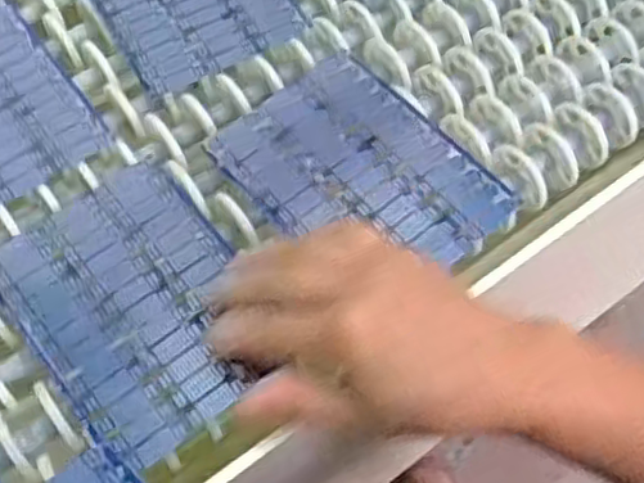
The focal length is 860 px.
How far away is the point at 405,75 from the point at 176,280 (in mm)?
187

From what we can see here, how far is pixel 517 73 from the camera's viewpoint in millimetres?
521

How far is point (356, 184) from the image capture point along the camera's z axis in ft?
1.529

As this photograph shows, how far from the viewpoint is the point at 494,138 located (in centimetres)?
50.9

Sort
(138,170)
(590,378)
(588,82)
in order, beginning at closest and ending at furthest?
1. (590,378)
2. (138,170)
3. (588,82)

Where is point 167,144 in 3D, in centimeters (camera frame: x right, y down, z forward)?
(-8.7, -5.5, 48.8)

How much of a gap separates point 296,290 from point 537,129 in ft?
0.667

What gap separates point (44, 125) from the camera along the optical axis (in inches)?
19.14

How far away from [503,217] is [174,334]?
0.181 meters

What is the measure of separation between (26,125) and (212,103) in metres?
0.107

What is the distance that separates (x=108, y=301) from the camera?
433mm

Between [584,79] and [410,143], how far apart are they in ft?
0.430

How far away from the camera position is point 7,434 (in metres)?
0.409

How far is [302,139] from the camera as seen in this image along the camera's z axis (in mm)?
478

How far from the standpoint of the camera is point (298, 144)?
47.6 cm

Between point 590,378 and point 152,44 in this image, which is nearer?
point 590,378

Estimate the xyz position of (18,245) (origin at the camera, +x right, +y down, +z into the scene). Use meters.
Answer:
(-0.158, 0.002, 0.452)

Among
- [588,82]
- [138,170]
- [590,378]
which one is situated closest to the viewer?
[590,378]

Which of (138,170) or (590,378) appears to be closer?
(590,378)

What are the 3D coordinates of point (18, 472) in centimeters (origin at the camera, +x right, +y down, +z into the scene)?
(-13.9, 10.6, 39.8)

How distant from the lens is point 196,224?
1.489ft

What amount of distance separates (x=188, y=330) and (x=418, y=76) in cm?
21.1
